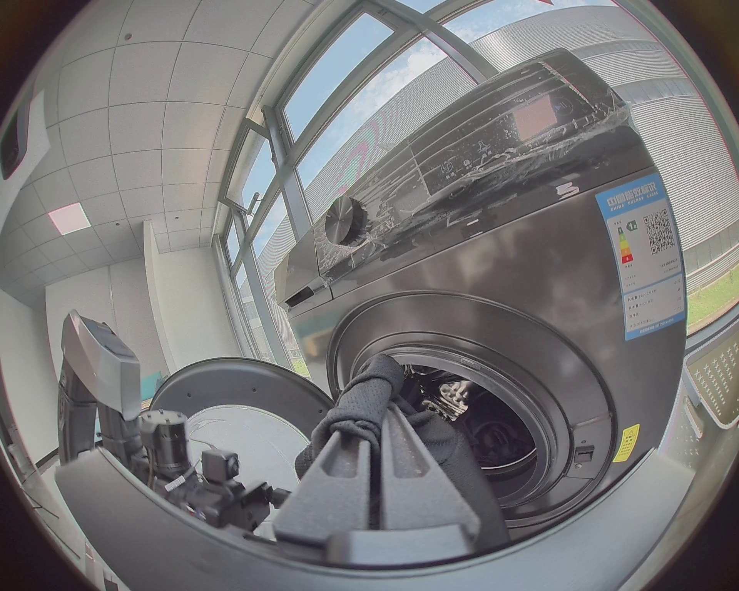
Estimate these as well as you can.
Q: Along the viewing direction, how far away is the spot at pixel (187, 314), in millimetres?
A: 2807 millimetres.
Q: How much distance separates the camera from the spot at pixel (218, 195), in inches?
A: 92.4 inches.
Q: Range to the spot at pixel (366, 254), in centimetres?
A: 22.4 centimetres.
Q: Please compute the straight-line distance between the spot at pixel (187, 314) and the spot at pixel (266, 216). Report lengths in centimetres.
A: 255.1 centimetres.
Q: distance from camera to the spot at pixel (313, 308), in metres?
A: 0.340 metres.
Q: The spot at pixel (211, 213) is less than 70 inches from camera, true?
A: No.
